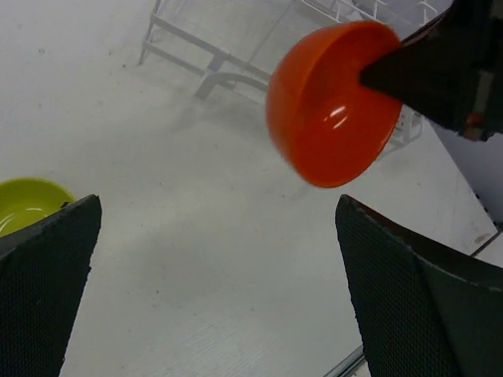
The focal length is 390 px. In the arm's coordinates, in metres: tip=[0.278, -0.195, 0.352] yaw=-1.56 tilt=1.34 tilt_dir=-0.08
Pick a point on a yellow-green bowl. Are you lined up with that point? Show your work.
Yellow-green bowl: at (11, 206)
Going straight down, the gripper lands at: (115, 312)
Offset right in the picture ≈ -0.124 m
Offset up in the picture ≈ 0.097 m
Picture right, in the arm's axes = (cos(yaw), sin(yaw)) = (cos(-1.56), sin(-1.56)) = (0.011, -1.000)
Picture up, in the arm's axes = (-sin(yaw), cos(yaw)) = (1.000, 0.011)
Move = offset right · picture right + offset up · picture up = -0.124 · (0.011, -1.000) + 0.097 · (1.000, 0.011) = (0.096, 0.125) m
New position = tip + move = (0.278, -0.195) + (0.096, 0.125) = (0.374, -0.070) m
Length of the move = √(0.096² + 0.125²) = 0.158 m
Lined up (within 0.02 m)? 0.158 ≥ 0.02, so no
